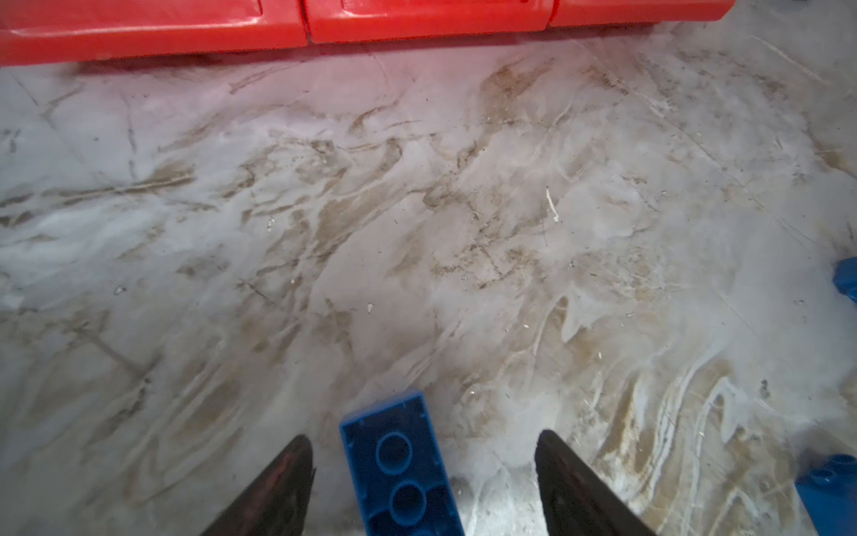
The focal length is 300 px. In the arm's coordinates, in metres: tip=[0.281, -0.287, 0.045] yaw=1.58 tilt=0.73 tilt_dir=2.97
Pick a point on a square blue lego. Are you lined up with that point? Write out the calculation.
Square blue lego: pixel (406, 501)
Spot straight below the gripper: (412, 443)
Error right in the image ≈ -0.002 m
Error up in the image ≈ -0.018 m
Image right, in the arm's axes = (cos(yaw), sin(yaw)) = (cos(1.58), sin(1.58)) = (-0.009, 1.000)
Image up, in the arm's axes = (-sin(yaw), cos(yaw)) = (-1.000, -0.009)
Move = error right * image right + error up * image up = -0.002 * (-0.009, 1.000) + (-0.018) * (-1.000, -0.009) = (0.018, -0.002) m
Target = tip + move = (0.281, -0.287) + (0.018, -0.002) = (0.299, -0.289) m
Distance to move = sqrt(0.018^2 + (-0.002)^2) = 0.018 m
Lined up (within 0.02 m)? 0.018 < 0.02, so yes
